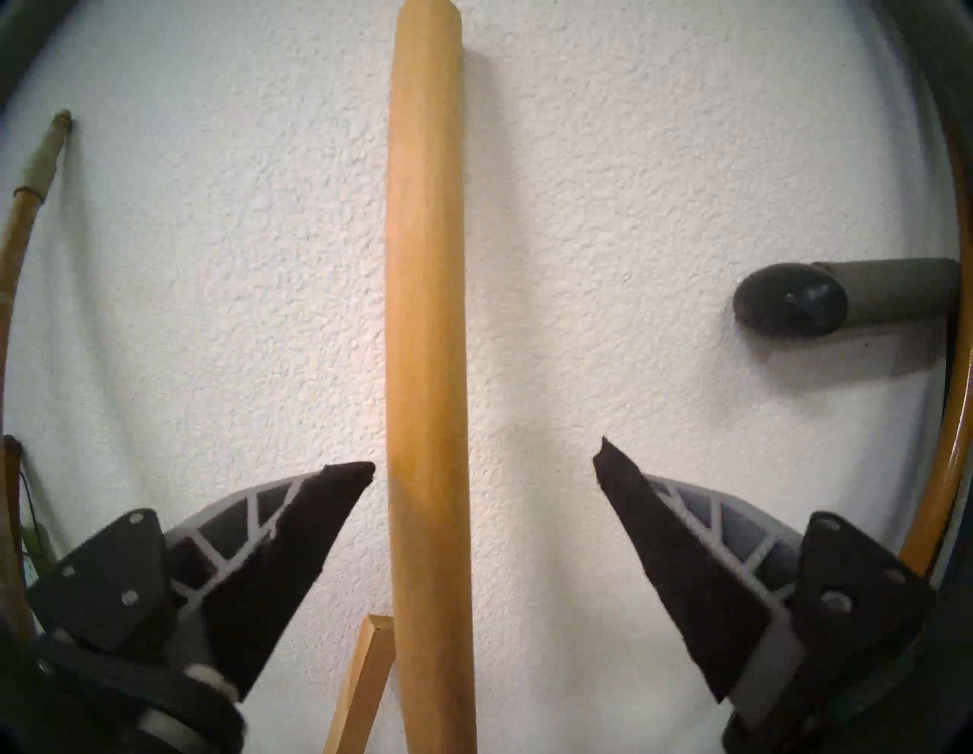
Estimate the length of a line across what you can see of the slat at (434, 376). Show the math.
Actual size ~ 2.8 cm
Edge pixels: (385, 378), (466, 376)
Size in the image = sqrt((466 - 385)**2 + (378 - 376)**2) = 81 px
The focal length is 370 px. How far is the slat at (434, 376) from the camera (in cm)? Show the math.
Distance from the camera = focal length * actual size / size in the image = 370 * 2.8 / 81 = 12.8 cm
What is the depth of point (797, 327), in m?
0.137
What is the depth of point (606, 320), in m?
0.183
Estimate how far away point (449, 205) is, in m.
0.132
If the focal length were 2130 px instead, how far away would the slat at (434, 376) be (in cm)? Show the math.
Distance from the camera = focal length * actual size / size in the image = 2130 * 2.8 / 81 = 73.6 cm
